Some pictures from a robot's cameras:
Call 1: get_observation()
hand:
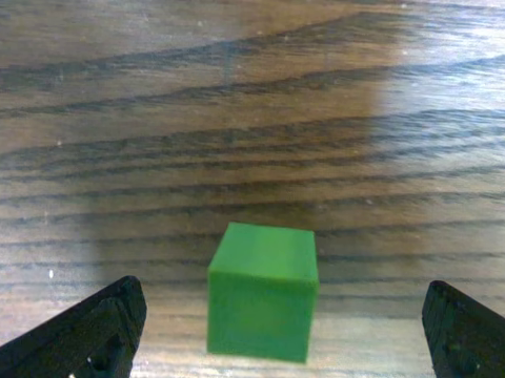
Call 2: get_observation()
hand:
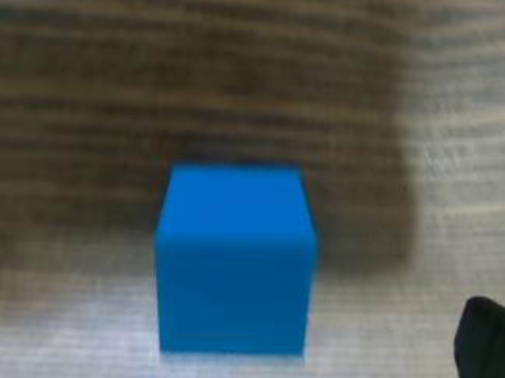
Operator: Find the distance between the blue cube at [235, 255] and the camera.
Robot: 8.1 cm
